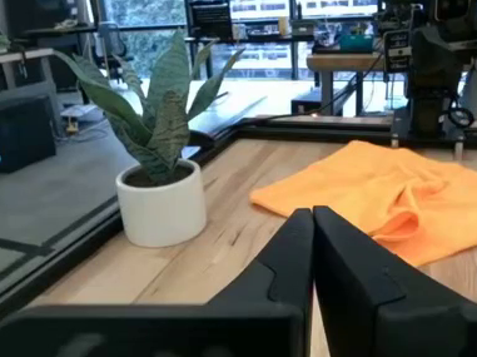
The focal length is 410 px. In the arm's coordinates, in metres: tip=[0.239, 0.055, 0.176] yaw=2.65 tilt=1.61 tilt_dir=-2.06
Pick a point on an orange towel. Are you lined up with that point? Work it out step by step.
Orange towel: pixel (433, 208)
Spot straight below the gripper: below the picture
Offset right in the picture ≈ 0.184 m
Offset up in the picture ≈ 0.365 m
Picture right, in the arm's axes = (cos(yaw), sin(yaw)) = (cos(2.65), sin(2.65)) = (-0.882, 0.472)
Picture up, in the arm's axes = (-sin(yaw), cos(yaw)) = (-0.472, -0.882)
Move = offset right × picture right + offset up × picture up = 0.184 × (-0.882, 0.472) + 0.365 × (-0.472, -0.882) = (-0.335, -0.235) m
Goal = tip + move = (0.239, 0.055) + (-0.335, -0.235) = (-0.096, -0.180) m
Length of the move = √((-0.335)² + (-0.235)²) = 0.409 m
Lined up (within 0.02 m)? 0.409 ≥ 0.02, so no
